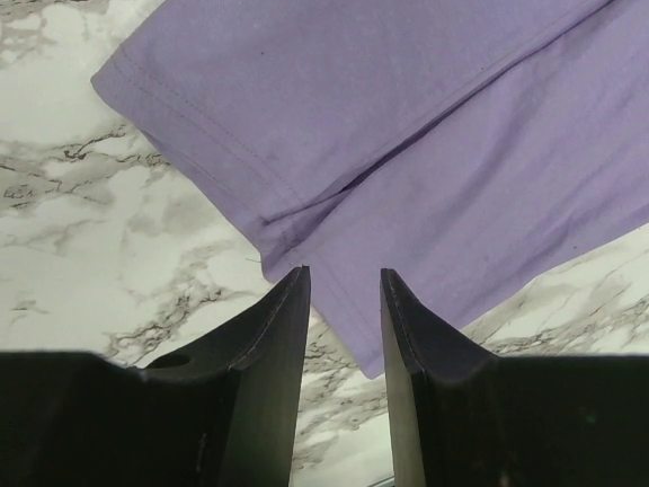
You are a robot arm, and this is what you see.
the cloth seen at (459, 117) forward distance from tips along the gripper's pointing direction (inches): 3.7
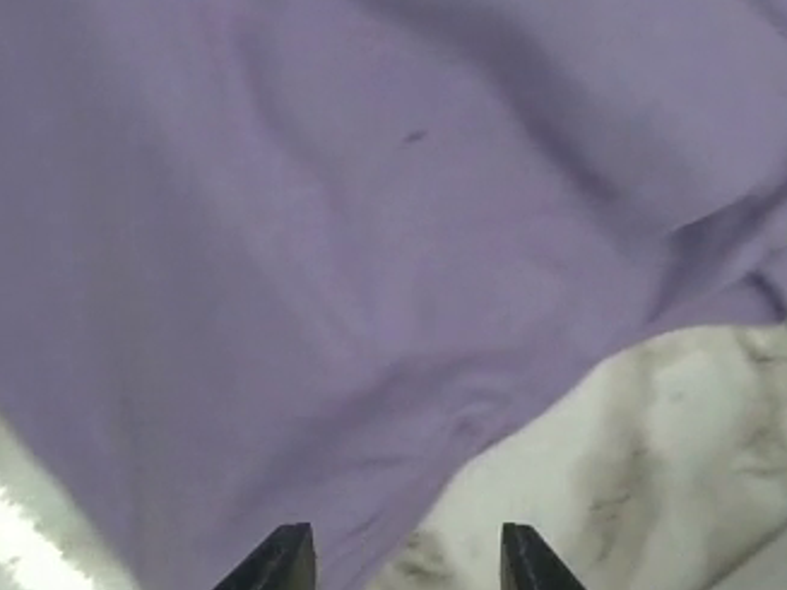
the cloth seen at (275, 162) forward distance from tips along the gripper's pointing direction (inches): 4.9
